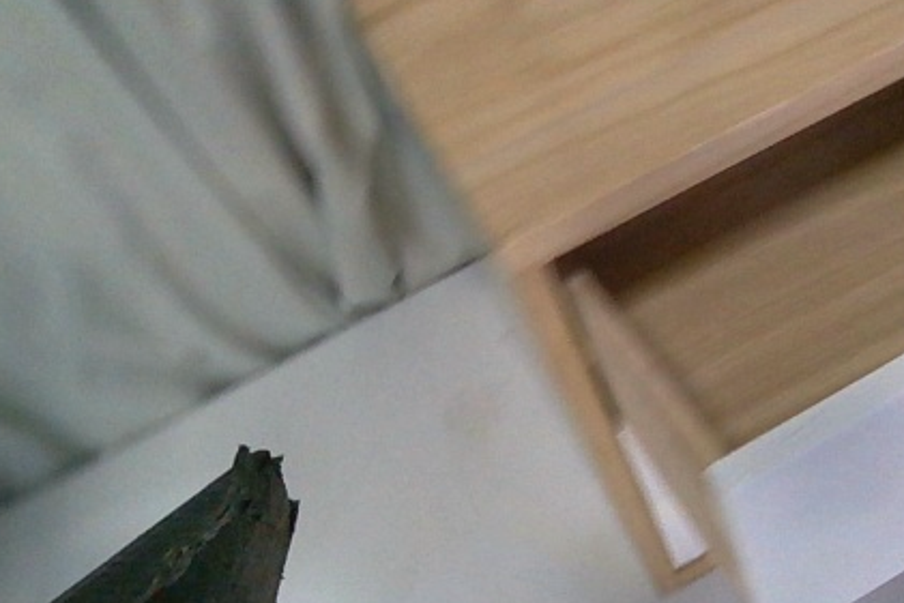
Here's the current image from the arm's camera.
finger-to-drawer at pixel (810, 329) gap (centimetres):
21.6
